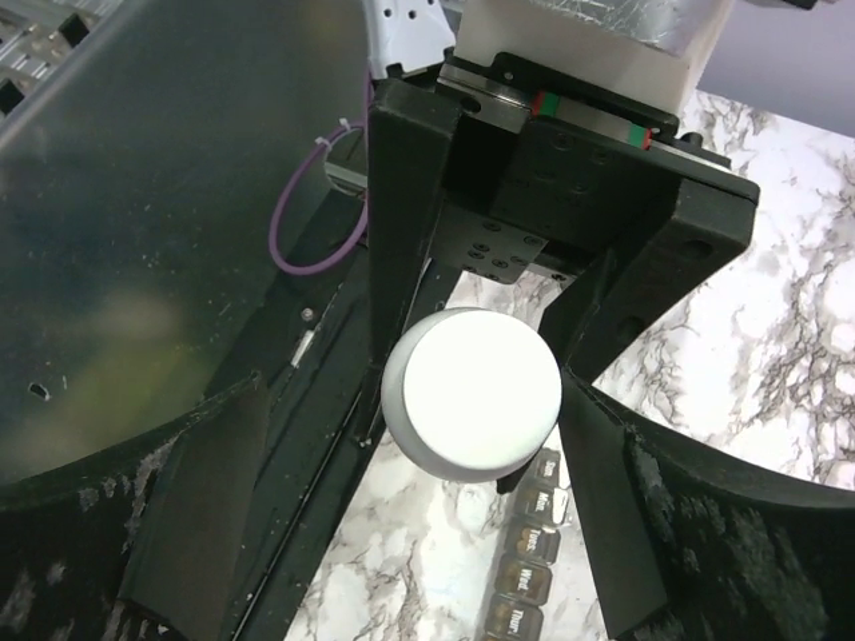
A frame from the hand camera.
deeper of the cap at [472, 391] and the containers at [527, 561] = the containers
